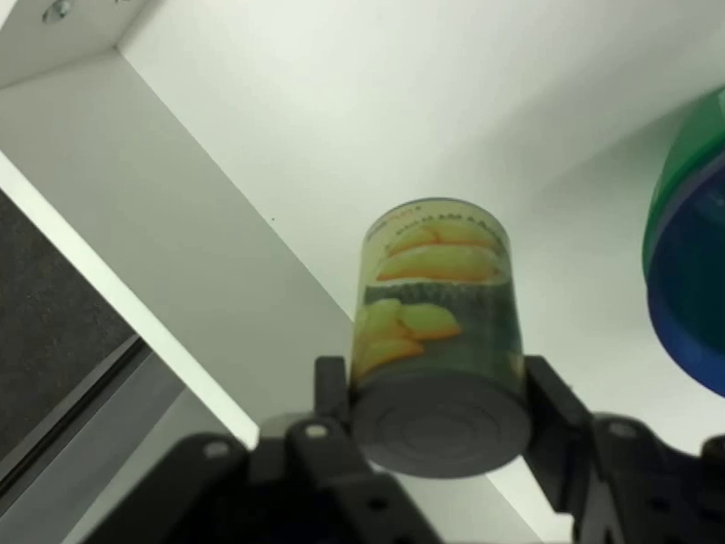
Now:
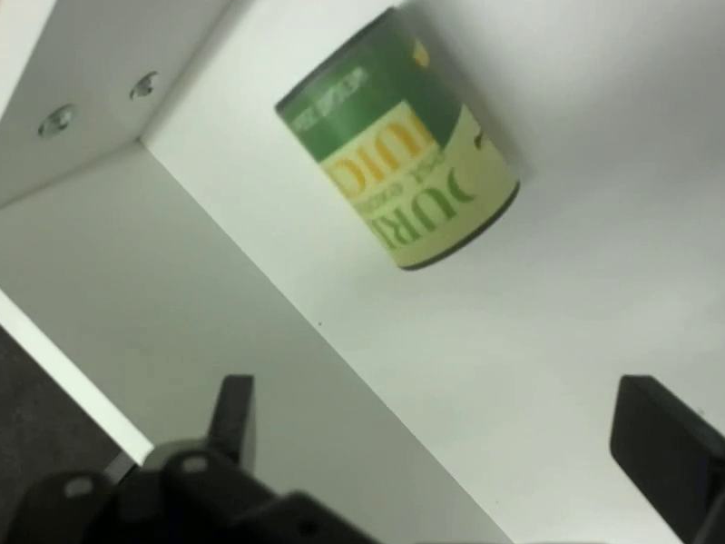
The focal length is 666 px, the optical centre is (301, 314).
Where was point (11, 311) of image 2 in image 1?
[12, 177]
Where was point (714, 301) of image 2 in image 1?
[591, 190]
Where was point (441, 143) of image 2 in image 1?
moved
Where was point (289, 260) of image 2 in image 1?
[248, 162]
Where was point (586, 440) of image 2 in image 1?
hidden
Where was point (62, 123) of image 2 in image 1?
[62, 12]
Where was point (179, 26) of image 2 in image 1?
out of view
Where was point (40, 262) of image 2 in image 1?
[36, 139]
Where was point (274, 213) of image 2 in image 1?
[236, 118]
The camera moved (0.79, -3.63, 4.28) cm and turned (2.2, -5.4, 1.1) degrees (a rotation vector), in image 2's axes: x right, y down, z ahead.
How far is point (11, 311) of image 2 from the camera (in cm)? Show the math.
Match in image 1: (12, 177)
Lens distortion: small
Without the rotation = (12, 177) rotated by (-2.2, 5.4, -1.1) degrees = (83, 213)
Disparity in y = 213 - 311 = -98 px
Pixels from centre = 213 - 314 = -101 px
Depth = (focal length * move down - pixels from centre * move ahead) / disparity = (666 * (-3.63) - (-101) * 4.28) / (-98) = (-2417.58 - (-432.28)) / (-98) = -1985.3 / (-98) = 20.3 cm
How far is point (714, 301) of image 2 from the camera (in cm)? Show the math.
Match in image 1: (591, 190)
Lens distortion: small
Without the rotation = (591, 190) rotated by (-2.2, 5.4, -1.1) degrees = (664, 205)
Disparity in y = 205 - 301 = -96 px
Pixels from centre = 205 - 314 = -109 px
Depth = (focal length * move down - pixels from centre * move ahead) / disparity = (666 * (-3.63) - (-109) * 4.28) / (-96) = (-2417.58 - (-466.52)) / (-96) = -1951.06 / (-96) = 20.3 cm
